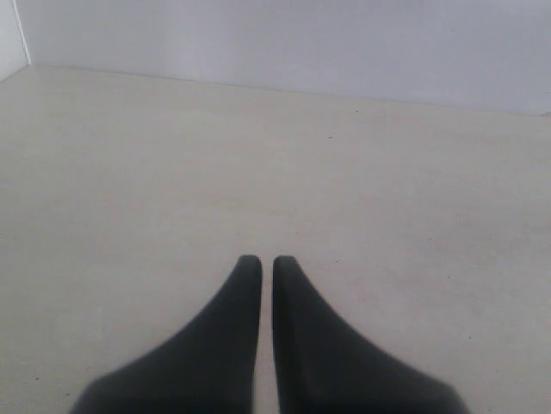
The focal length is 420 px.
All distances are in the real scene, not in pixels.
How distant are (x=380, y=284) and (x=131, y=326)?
19.7 centimetres

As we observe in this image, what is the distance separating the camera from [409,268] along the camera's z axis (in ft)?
1.215

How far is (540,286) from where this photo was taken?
0.361 metres

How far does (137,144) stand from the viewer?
52.0cm

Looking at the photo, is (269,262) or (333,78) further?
(333,78)

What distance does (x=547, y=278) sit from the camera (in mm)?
370

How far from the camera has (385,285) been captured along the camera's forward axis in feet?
1.157

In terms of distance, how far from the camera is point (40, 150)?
497 millimetres

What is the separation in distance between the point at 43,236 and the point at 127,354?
0.155 m

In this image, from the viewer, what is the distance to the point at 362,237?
1.315 feet

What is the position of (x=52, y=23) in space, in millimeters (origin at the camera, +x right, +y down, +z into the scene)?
(-346, -256, 668)

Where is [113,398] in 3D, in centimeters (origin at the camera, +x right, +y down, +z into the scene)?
(-2.0, 2.6, 5.2)

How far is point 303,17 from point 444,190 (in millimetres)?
326

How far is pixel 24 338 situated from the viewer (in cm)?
29.7

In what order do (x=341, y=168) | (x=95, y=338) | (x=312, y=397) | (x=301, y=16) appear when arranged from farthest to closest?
(x=301, y=16) > (x=341, y=168) > (x=95, y=338) > (x=312, y=397)

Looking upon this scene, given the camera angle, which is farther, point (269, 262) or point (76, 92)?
point (76, 92)

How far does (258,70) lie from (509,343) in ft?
1.679

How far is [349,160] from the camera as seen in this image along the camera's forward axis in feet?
1.690

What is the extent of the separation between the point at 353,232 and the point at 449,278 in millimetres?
91

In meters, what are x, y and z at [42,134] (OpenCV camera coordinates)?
(-0.286, -0.066, 0.529)

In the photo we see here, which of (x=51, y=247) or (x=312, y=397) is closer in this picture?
(x=312, y=397)

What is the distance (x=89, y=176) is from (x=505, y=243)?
426 millimetres

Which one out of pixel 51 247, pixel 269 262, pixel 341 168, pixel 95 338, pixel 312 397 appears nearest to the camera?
pixel 312 397
